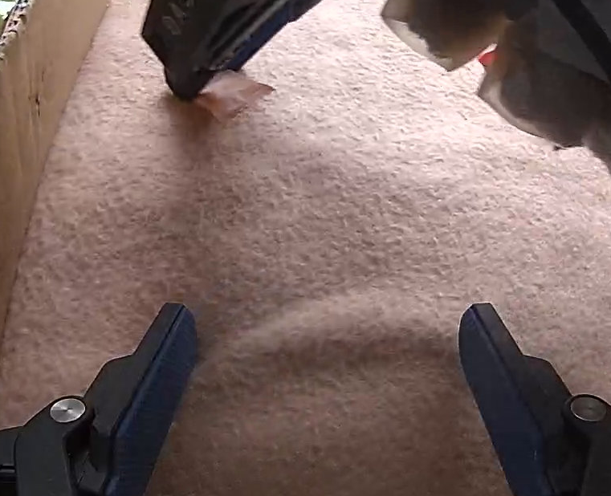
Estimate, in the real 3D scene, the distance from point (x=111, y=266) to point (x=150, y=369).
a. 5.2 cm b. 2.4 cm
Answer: a
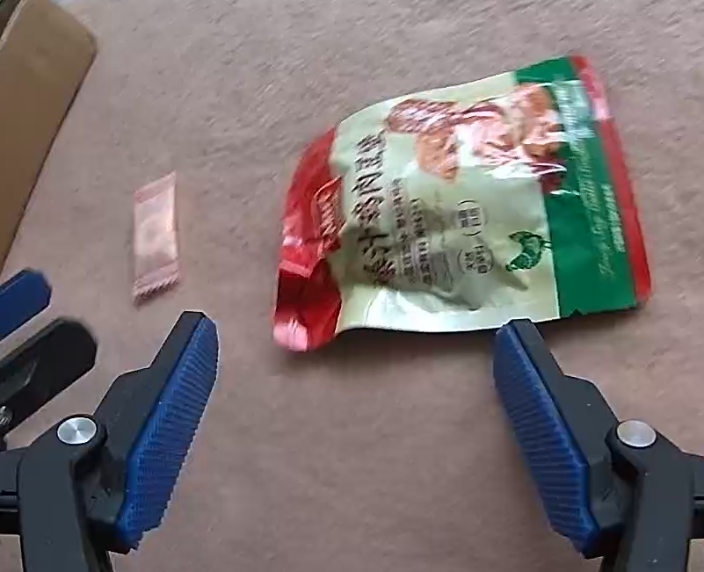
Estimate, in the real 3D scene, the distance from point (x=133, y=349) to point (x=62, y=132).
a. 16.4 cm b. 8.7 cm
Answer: a
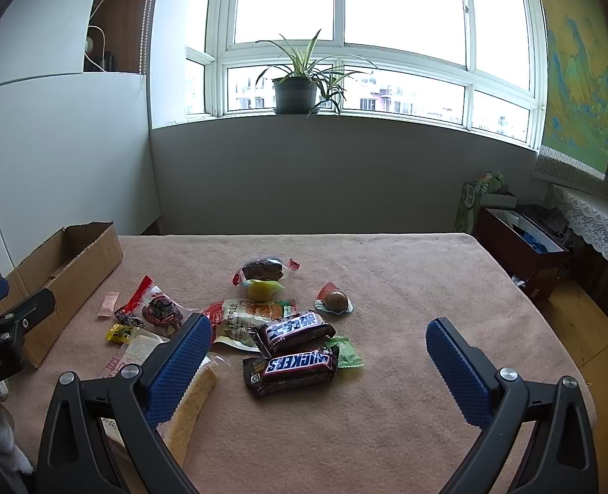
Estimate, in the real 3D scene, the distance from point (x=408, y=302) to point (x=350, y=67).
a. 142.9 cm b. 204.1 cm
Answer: a
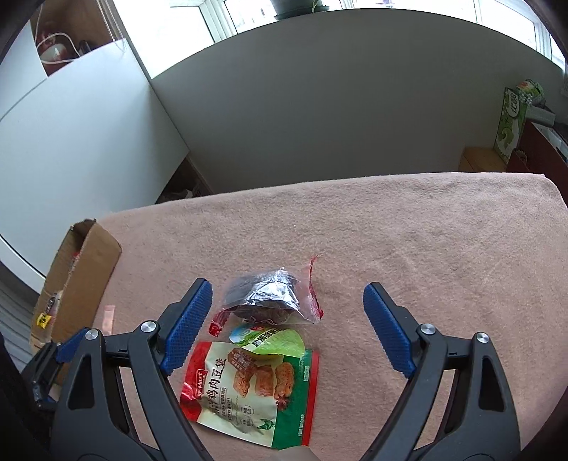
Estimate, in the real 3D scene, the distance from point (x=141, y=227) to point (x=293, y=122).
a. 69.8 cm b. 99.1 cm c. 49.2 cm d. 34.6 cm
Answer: c
